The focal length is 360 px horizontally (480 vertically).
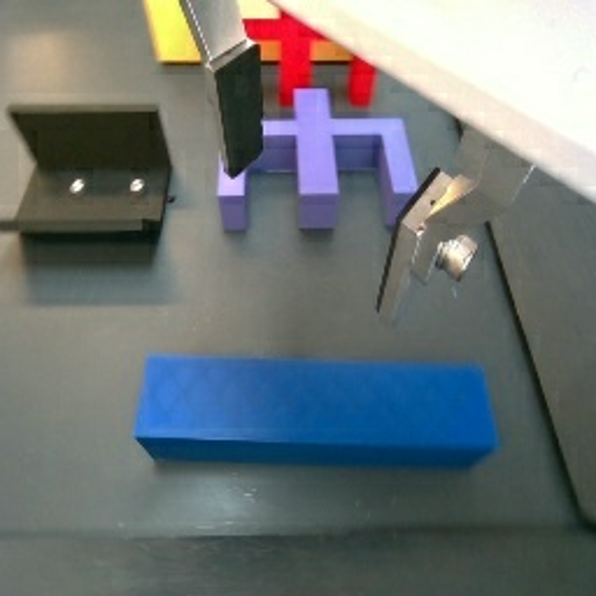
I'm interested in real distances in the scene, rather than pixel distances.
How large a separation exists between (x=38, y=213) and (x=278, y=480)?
254 mm

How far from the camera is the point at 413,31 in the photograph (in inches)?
2.56

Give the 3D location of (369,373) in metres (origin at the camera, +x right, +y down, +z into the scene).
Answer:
(0.045, 0.033, 0.212)

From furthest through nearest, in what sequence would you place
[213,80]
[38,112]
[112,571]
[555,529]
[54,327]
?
[38,112], [54,327], [555,529], [112,571], [213,80]

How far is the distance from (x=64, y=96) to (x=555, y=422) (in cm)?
47.7

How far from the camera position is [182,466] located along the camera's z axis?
0.737 feet

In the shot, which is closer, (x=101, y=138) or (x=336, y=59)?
(x=101, y=138)

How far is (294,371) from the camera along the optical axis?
8.34 inches

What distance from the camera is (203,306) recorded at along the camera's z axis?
0.272 m

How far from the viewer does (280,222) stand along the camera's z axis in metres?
0.306

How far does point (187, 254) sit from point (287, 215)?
0.284 feet

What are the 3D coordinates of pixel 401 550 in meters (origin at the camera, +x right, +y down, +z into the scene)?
(0.059, 0.102, 0.193)

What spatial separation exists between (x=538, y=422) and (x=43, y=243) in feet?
1.257

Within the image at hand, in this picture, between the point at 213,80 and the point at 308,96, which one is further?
the point at 308,96

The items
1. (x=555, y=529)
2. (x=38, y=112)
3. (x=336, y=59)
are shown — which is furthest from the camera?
(x=336, y=59)

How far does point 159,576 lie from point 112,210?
215 millimetres

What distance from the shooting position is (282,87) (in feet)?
1.169

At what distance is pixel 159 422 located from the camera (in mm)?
198

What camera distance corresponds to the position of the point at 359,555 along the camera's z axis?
19.1 centimetres

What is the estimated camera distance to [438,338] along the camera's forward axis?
26.4 centimetres

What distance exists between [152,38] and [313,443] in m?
0.396

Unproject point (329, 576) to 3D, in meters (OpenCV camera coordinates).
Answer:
(0.019, 0.104, 0.180)
